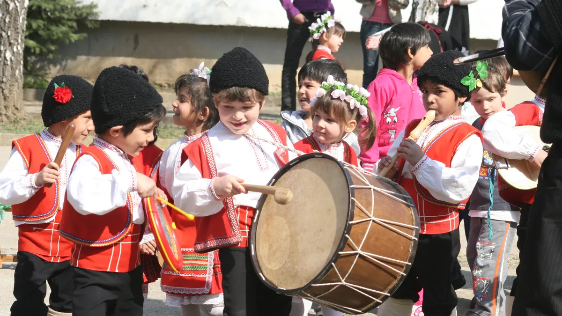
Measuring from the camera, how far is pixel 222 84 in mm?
3379

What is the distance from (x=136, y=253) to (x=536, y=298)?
1828 millimetres

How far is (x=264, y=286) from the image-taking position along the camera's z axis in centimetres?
339

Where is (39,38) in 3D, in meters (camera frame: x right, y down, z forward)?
(-4.30, -2.12, 12.48)

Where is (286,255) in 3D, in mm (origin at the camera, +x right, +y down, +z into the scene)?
(26, 428, 3086)

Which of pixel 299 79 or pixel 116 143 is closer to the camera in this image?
pixel 116 143

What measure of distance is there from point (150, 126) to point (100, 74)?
0.35m

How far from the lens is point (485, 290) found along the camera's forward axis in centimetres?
424

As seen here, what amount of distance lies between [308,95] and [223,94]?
4.65 ft

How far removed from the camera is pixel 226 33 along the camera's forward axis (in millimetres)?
12555

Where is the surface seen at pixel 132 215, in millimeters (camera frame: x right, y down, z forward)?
(-701, 272, 3318)

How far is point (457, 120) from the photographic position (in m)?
3.70

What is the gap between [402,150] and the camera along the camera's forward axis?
3.51 metres

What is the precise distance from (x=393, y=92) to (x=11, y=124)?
6.55 m

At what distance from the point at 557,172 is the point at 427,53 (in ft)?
8.58

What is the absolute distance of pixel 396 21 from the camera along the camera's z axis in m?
8.03

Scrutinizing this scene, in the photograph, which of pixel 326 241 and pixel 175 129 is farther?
pixel 175 129

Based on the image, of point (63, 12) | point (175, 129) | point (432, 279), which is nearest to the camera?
point (432, 279)

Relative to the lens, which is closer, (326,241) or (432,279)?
(326,241)

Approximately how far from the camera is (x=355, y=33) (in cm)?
1234

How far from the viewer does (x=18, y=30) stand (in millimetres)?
9602

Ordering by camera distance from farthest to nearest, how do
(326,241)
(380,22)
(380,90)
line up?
(380,22)
(380,90)
(326,241)

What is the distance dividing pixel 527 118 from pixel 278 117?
638 cm
